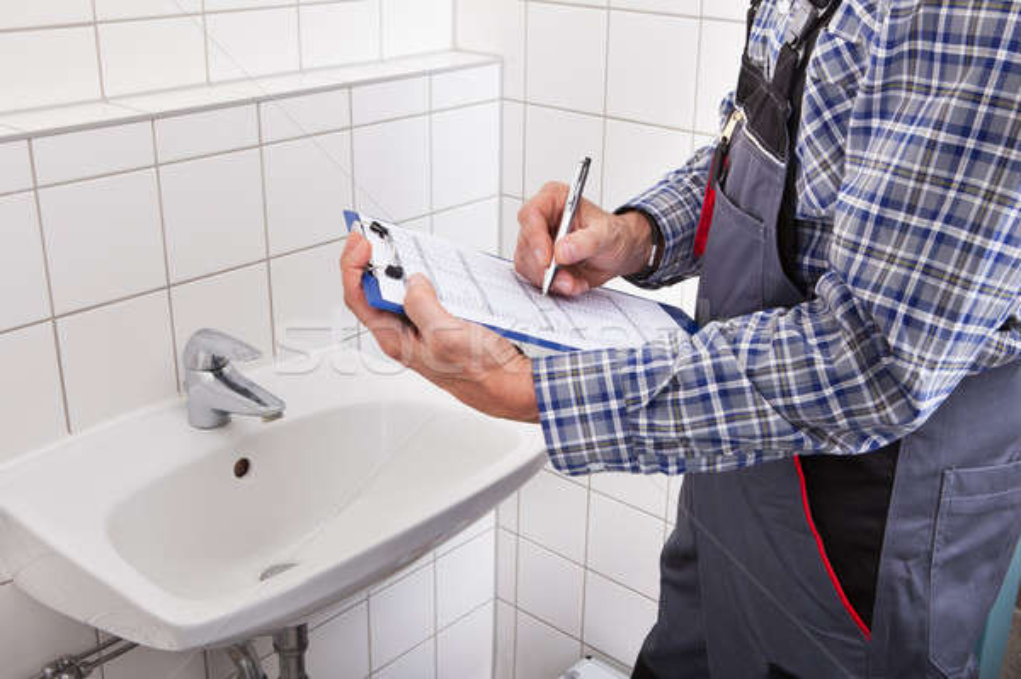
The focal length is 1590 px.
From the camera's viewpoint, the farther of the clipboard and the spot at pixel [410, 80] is the spot at pixel [410, 80].
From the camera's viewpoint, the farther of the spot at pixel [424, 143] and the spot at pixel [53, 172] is the spot at pixel [424, 143].
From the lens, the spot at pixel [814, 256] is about 3.7ft away.
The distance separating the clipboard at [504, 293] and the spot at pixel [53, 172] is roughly 1.5ft.
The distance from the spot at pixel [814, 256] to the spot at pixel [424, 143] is 2.5ft.
